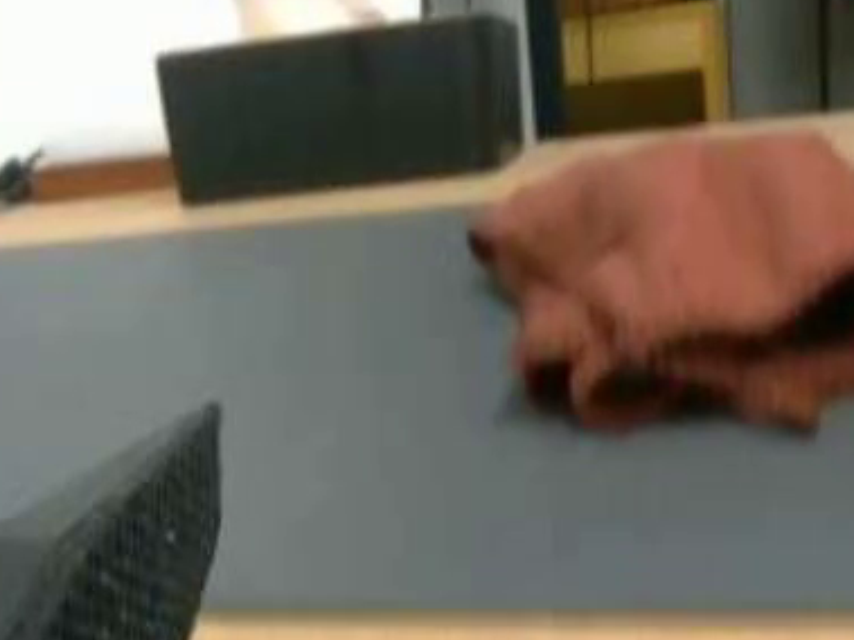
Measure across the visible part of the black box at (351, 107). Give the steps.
Actual size ≈ 23.6 cm
Edge pixels: (169, 130), (518, 87)
Size in pixels = √((518 − 169)² + (130 − 87)²) = 352 px
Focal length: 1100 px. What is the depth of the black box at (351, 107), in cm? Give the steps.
Depth = focal length × actual size / size in pixels = 1100 × 23.6 / 352 = 73.8 cm
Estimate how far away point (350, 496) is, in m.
0.248
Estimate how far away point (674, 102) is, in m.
2.385
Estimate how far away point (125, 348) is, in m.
0.395
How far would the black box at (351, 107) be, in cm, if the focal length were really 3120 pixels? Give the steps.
Depth = focal length × actual size / size in pixels = 3120 × 23.6 / 352 = 209.2 cm
